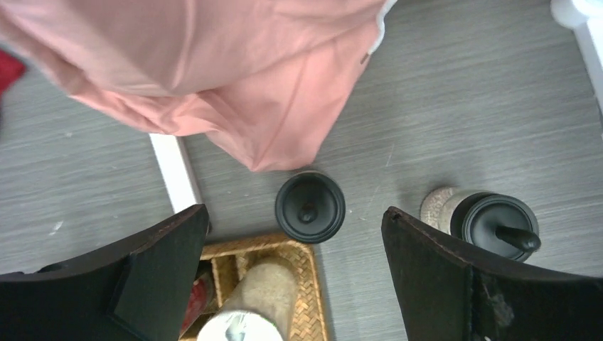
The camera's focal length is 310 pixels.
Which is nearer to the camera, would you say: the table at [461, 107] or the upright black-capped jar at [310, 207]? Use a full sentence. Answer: Of the table at [461, 107] and the upright black-capped jar at [310, 207], nearest the camera position is the upright black-capped jar.
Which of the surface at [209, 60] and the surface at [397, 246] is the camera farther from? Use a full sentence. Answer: Between the surface at [397, 246] and the surface at [209, 60], the one that lies farther from the camera is the surface at [209, 60].
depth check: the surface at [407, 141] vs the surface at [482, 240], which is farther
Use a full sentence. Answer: Comparing the surface at [482, 240] and the surface at [407, 141], the more distant object is the surface at [407, 141].
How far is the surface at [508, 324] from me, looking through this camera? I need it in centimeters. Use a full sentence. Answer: From the lens, the surface at [508, 324] is about 6.1 cm away.
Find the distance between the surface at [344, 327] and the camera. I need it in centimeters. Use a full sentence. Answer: From the look of it, the surface at [344, 327] is 36.9 cm from the camera.
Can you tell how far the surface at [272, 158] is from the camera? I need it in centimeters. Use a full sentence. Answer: The surface at [272, 158] appears at a camera distance of 35.4 cm.
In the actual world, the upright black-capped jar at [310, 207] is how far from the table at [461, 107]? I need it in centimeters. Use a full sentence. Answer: Going straight from the upright black-capped jar at [310, 207] to the table at [461, 107] covers 23.1 cm.
